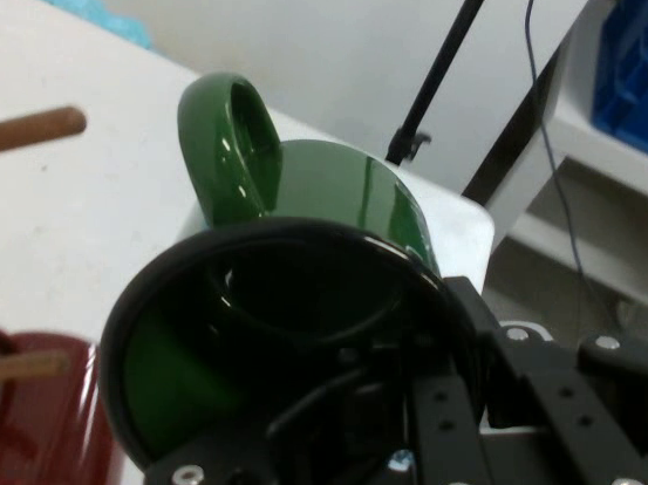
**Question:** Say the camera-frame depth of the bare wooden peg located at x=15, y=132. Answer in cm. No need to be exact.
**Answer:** 19 cm or so.

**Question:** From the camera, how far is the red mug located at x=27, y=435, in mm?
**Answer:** 312 mm, roughly.

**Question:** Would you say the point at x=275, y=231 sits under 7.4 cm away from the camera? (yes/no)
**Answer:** no

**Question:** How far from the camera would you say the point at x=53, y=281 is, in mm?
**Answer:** Looks like 492 mm.

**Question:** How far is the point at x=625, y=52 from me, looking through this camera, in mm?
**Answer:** Somewhere near 1067 mm.

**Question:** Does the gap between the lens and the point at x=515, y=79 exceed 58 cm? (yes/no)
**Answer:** yes

